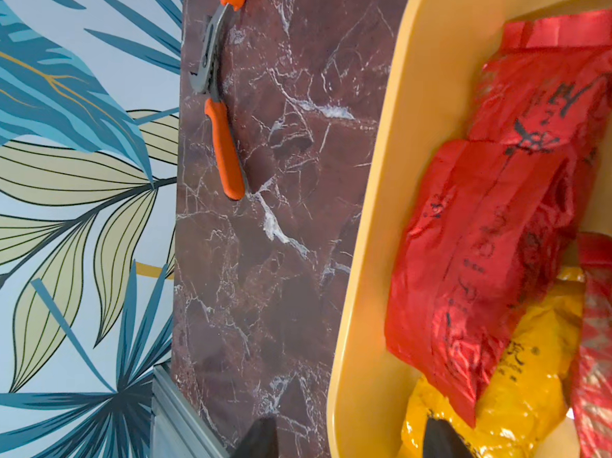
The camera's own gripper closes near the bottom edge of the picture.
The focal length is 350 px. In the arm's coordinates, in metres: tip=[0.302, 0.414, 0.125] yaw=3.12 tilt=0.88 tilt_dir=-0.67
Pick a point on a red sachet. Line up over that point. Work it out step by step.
Red sachet: pixel (477, 255)
Where the gripper would land: (452, 379)
Offset right in the image ≈ 0.012 m
Offset up in the image ≈ 0.046 m
Image right, in the arm's axes = (cos(yaw), sin(yaw)) = (cos(3.12), sin(3.12)) = (-1.000, 0.022)
Image up, in the arm's axes = (-sin(yaw), cos(yaw)) = (-0.022, -1.000)
Move = offset right × image right + offset up × image up = 0.012 × (-1.000, 0.022) + 0.046 × (-0.022, -1.000) = (-0.013, -0.046) m
New position = tip + move = (0.302, 0.414) + (-0.013, -0.046) = (0.289, 0.368) m
Distance to move = √((-0.013)² + (-0.046)²) = 0.048 m
Lined up before the move (within 0.02 m)? 0.048 ≥ 0.02, so no
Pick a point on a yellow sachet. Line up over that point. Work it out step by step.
Yellow sachet: pixel (522, 395)
Where the gripper would land: (452, 379)
Offset right in the image ≈ 0.019 m
Offset up in the image ≈ -0.005 m
Image right, in the arm's axes = (cos(yaw), sin(yaw)) = (cos(3.12), sin(3.12)) = (-1.000, 0.022)
Image up, in the arm's axes = (-sin(yaw), cos(yaw)) = (-0.022, -1.000)
Move = offset right × image right + offset up × image up = 0.019 × (-1.000, 0.022) + (-0.005) × (-0.022, -1.000) = (-0.019, 0.005) m
New position = tip + move = (0.302, 0.414) + (-0.019, 0.005) = (0.283, 0.419) m
Distance to move = √((-0.019)² + 0.005²) = 0.01965 m
Lined up before the move (within 0.02 m)? 0.01965 < 0.02, so yes
